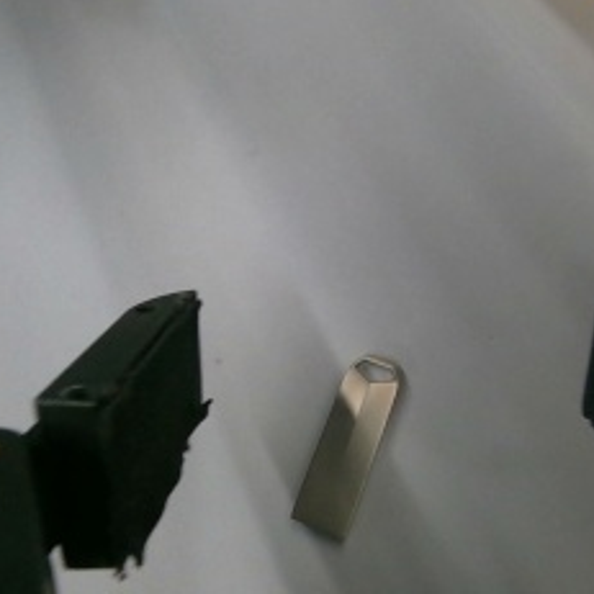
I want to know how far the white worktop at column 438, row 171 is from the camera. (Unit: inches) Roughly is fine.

Estimated at 6 inches.

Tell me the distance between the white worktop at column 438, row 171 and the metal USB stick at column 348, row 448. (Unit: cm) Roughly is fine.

8 centimeters

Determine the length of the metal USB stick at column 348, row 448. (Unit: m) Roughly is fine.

Around 0.04 meters long.

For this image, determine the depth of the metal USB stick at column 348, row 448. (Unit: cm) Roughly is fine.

I'd say 12 centimeters.

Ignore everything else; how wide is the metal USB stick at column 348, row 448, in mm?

The metal USB stick at column 348, row 448: about 13 millimeters.

